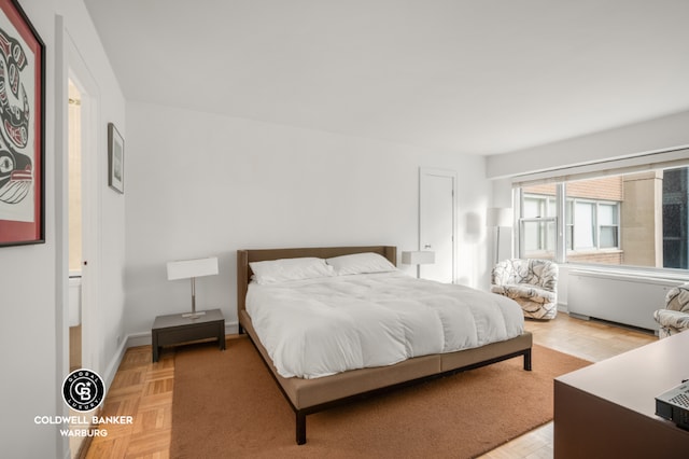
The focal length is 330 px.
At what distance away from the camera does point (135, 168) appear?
3.38 metres

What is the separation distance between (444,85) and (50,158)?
9.41 ft

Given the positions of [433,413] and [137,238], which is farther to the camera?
[137,238]

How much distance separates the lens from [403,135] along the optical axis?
4.56m

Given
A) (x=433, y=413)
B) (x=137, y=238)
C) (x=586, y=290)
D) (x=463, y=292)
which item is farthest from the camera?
(x=586, y=290)

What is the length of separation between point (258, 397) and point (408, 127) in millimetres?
3455

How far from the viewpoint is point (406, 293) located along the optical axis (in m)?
2.90

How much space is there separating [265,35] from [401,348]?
2.31 meters

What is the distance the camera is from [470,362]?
2518 millimetres

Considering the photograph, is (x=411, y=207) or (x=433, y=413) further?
(x=411, y=207)

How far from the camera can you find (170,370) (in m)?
2.83

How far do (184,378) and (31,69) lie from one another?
232cm

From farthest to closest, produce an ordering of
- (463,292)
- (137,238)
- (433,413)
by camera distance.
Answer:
(137,238)
(463,292)
(433,413)

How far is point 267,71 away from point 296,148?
4.94 ft

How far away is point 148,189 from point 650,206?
608cm

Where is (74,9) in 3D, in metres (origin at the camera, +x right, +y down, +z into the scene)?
(-1.45, -1.18, 1.75)

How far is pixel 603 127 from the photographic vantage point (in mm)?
4047

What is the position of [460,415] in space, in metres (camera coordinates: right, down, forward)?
(0.76, 1.23, 2.15)

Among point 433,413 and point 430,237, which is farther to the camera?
point 430,237

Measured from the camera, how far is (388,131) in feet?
14.5

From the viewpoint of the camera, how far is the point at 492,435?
194 cm

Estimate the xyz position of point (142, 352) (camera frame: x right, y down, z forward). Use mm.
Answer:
(-1983, 1211, 3199)

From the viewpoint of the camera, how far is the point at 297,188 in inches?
165
